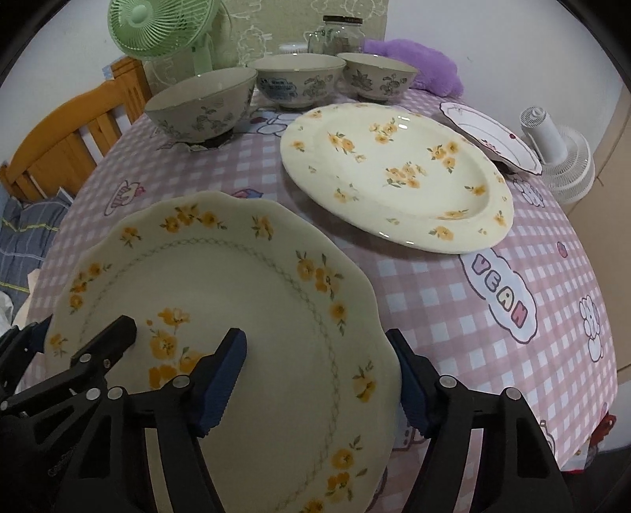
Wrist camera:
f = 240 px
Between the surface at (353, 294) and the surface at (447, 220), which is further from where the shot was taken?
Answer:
the surface at (447, 220)
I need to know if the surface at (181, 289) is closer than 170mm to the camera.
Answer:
yep
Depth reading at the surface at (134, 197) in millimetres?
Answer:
approx. 191mm
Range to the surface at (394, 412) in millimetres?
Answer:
approx. 81mm
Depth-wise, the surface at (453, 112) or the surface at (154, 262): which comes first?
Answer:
the surface at (154, 262)
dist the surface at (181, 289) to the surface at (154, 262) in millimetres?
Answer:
approx. 28mm
